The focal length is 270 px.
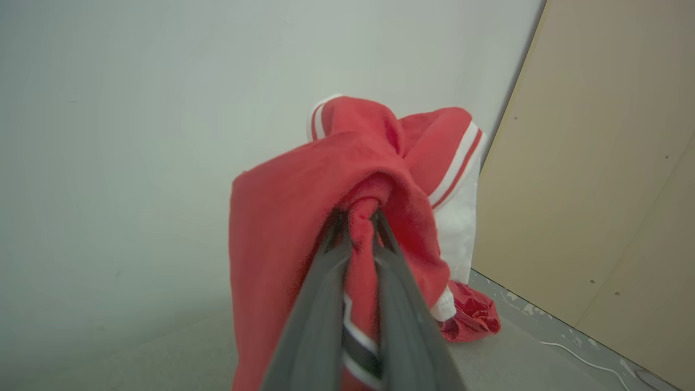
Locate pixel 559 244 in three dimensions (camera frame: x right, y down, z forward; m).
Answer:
(0.820, 0.143, 0.997)

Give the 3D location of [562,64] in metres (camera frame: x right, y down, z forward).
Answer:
(0.772, -0.516, 0.910)

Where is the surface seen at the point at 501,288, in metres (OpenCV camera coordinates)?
(0.696, 0.372, 1.181)

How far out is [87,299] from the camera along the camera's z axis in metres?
0.35

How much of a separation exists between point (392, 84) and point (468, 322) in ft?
1.81

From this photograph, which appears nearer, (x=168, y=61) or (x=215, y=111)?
(x=168, y=61)

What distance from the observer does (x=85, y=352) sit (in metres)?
0.37

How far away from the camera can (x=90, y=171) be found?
311mm

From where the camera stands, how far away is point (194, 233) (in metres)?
0.43

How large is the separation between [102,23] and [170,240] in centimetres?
29.4

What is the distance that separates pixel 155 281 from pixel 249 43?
0.41 m

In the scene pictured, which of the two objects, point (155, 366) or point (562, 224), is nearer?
point (155, 366)

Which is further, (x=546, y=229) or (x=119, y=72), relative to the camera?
(x=546, y=229)

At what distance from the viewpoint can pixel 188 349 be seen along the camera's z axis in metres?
0.31

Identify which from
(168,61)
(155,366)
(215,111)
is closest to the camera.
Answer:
(155,366)

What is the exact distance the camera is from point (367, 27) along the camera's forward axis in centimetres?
52.7

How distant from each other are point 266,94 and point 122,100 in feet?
0.66

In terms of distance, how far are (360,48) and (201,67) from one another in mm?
322

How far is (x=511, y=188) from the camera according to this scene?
1.09 meters

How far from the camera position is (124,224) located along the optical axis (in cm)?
35.7

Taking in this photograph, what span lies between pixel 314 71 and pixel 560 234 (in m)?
1.08

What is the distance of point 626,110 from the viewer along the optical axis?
817mm

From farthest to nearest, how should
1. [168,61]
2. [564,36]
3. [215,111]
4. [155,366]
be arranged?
1. [564,36]
2. [215,111]
3. [168,61]
4. [155,366]
